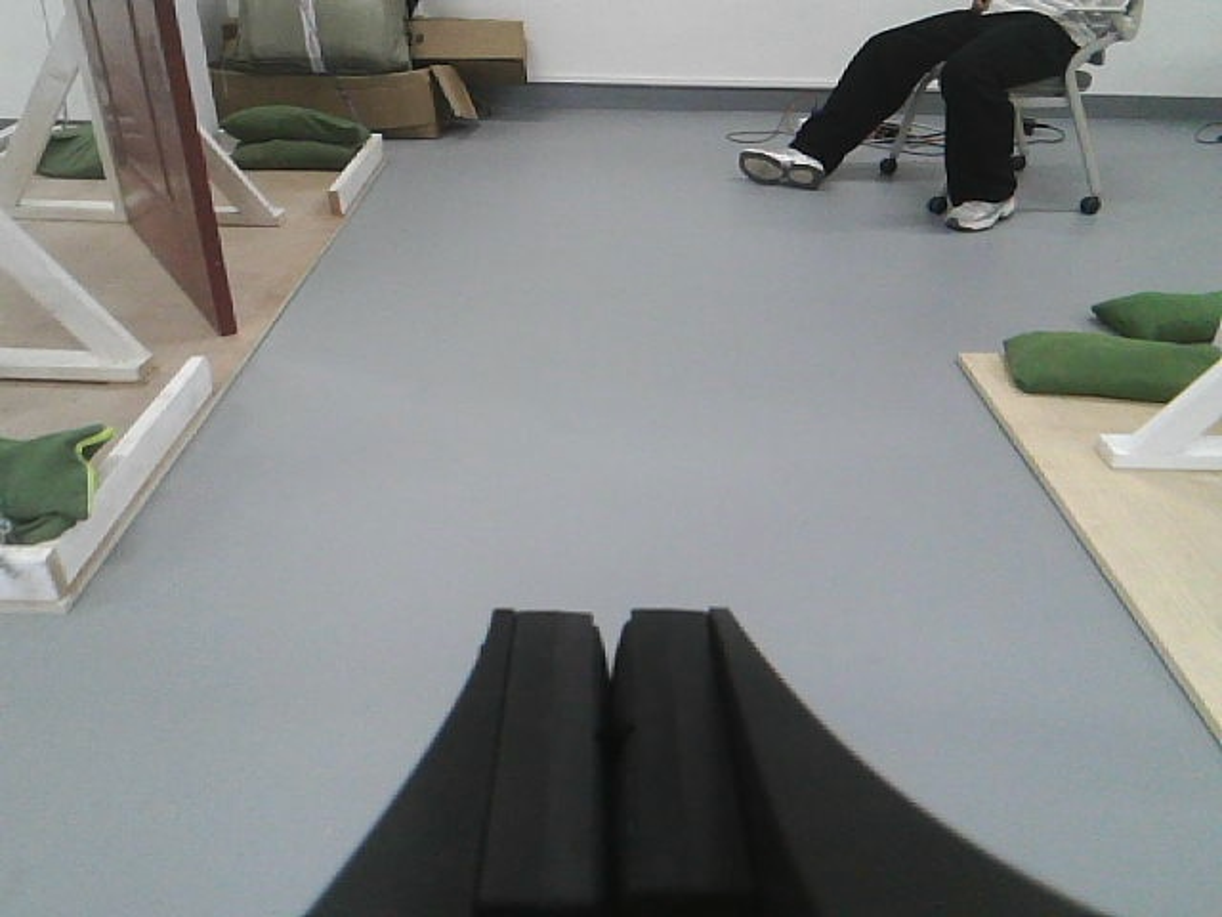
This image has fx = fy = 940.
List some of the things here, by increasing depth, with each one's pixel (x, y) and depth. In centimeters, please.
- green sandbag: [48, 484], 138.8 cm
- wooden platform: [1156, 535], 157.2 cm
- green sandbag: [1060, 363], 196.8 cm
- dark red door panel: [134, 50], 201.0 cm
- green sandbag: [1146, 316], 220.8 cm
- wooden platform: [266, 266], 248.4 cm
- green sandbag: [260, 123], 315.2 cm
- green sandbag: [272, 153], 317.2 cm
- gray-green bag: [323, 37], 341.4 cm
- cardboard box: [422, 102], 356.4 cm
- cardboard box: [484, 52], 371.6 cm

